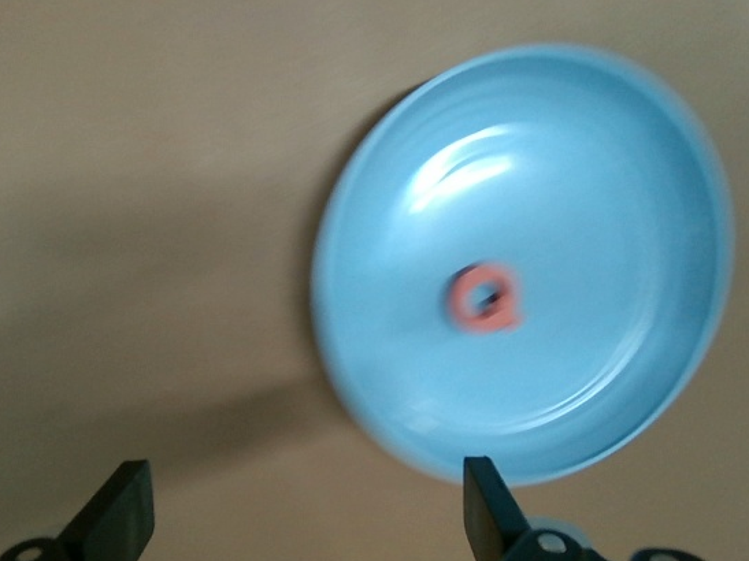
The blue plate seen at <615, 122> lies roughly 203 mm from the fingertips.
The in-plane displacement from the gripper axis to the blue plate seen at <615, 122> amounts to 137 mm to the right and 119 mm up.
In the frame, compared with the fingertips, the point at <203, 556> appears lower.
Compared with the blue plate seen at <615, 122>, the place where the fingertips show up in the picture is lower.
